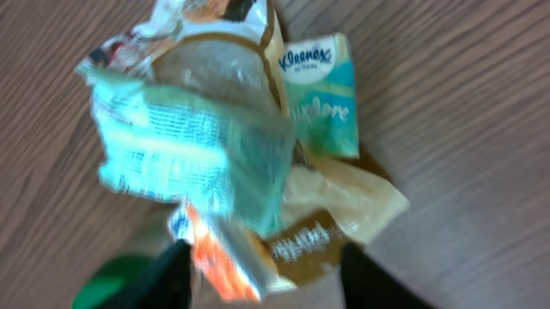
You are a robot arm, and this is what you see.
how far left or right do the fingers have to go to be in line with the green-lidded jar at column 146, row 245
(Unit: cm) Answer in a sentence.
The lateral move that lines the hand up with the green-lidded jar at column 146, row 245 is 8.6 cm to the left.
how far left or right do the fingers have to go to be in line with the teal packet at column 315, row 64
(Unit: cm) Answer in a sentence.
The lateral move that lines the hand up with the teal packet at column 315, row 64 is 2.4 cm to the right.
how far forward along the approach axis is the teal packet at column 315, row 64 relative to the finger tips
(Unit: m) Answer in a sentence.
To be level with the teal packet at column 315, row 64, the gripper must still advance 0.094 m.
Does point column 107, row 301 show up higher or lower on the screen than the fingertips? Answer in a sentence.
In the picture, point column 107, row 301 appears lower than the fingertips.
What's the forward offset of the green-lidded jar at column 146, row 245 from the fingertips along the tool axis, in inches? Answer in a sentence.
Only counting the approach direction, the green-lidded jar at column 146, row 245 is forward of the fingertip plane by 2.9 in.
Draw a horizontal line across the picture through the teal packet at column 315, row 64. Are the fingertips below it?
Yes.
